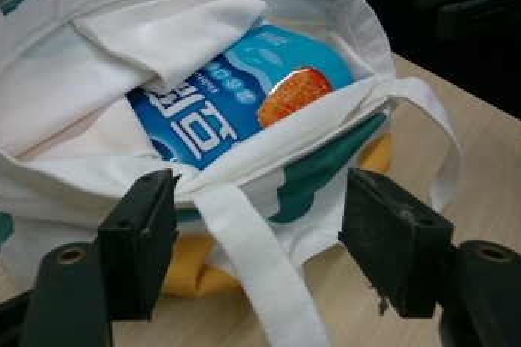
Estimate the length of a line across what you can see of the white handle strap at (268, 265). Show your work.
True size ≈ 2.2 cm
Edges: (240, 282), (286, 255)
Size in the image = √((286 - 240)² + (282 - 255)²) = 53 px
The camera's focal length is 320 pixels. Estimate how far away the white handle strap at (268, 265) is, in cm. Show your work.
Distance from the camera = focal length · true size / size in the image = 320 · 2.2 / 53 = 13.3 cm
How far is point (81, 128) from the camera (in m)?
0.209
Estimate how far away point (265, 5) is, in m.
0.310
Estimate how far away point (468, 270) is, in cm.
6.1
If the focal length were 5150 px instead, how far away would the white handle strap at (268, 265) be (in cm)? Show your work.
Distance from the camera = focal length · true size / size in the image = 5150 · 2.2 / 53 = 213.8 cm
